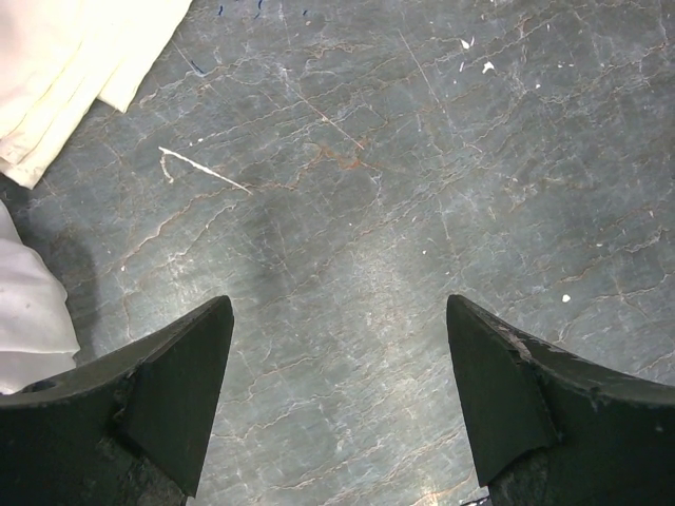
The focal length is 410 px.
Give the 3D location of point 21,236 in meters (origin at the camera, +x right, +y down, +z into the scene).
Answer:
(-0.213, -0.010, 0.269)

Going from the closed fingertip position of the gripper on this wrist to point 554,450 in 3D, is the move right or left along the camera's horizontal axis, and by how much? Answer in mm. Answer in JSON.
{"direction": "right", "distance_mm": 40}

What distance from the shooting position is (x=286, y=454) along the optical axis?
31.2cm

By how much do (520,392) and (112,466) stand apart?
80mm

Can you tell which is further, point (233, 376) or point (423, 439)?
point (423, 439)

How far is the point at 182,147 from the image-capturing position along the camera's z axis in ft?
0.931

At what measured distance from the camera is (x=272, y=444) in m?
0.310

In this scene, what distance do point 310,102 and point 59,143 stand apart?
0.167m

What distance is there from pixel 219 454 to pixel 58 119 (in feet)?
0.834

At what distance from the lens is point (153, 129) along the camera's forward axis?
0.917 ft

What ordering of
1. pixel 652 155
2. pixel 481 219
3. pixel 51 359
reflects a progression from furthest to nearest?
1. pixel 652 155
2. pixel 481 219
3. pixel 51 359

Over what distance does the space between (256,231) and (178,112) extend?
97mm

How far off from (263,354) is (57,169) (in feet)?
0.616

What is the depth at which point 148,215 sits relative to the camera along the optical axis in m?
0.283

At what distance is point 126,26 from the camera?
0.858 feet

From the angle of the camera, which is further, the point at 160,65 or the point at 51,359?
the point at 160,65

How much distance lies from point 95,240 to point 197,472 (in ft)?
0.718

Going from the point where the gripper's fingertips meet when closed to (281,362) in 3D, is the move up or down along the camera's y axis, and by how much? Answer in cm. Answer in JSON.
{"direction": "down", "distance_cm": 6.3}

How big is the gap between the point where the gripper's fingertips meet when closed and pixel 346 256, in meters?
0.162

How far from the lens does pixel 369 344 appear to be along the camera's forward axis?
1.046 ft

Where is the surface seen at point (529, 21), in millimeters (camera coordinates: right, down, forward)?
(149, -185, 326)

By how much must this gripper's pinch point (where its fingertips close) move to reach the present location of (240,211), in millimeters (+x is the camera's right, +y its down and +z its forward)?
(-71, -48, 145)

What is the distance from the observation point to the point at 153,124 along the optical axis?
27.9 centimetres

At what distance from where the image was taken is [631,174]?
35.4cm

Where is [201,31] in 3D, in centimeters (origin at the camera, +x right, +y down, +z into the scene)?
(-9.8, -15.3, 28.1)

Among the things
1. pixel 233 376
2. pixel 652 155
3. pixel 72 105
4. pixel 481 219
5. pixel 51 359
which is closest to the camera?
pixel 51 359

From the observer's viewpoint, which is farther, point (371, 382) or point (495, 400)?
point (371, 382)
